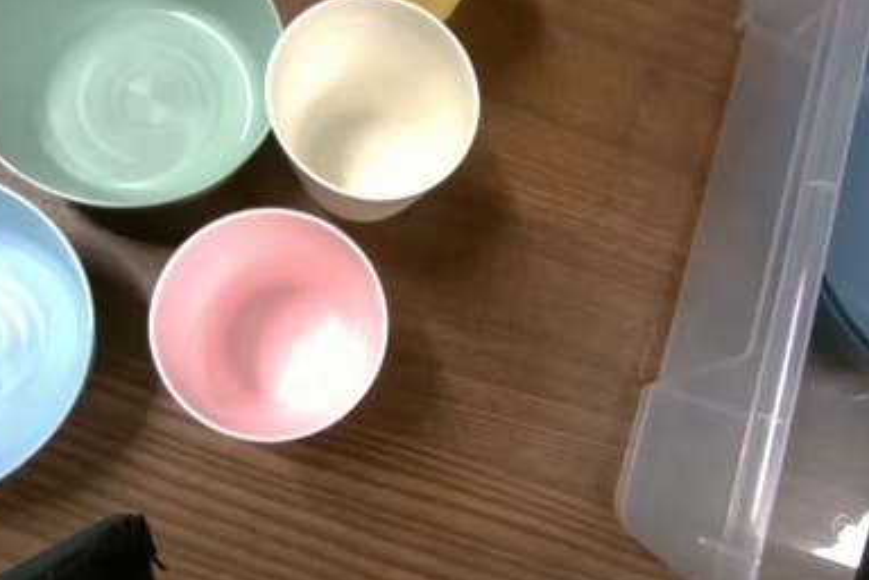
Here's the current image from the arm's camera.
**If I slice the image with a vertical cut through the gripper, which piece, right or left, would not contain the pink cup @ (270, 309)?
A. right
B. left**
A.

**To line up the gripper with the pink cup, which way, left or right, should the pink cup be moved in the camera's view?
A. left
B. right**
B.

